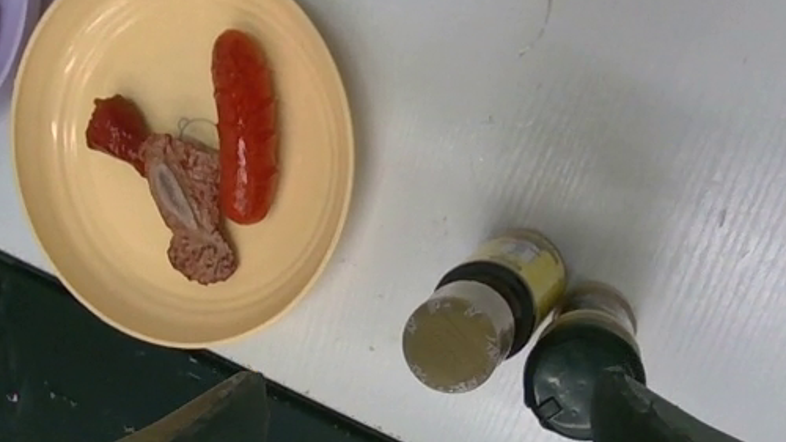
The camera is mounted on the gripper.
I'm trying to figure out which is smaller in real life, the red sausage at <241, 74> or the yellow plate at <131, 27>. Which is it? The red sausage.
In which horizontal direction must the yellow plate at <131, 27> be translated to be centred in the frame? Right.
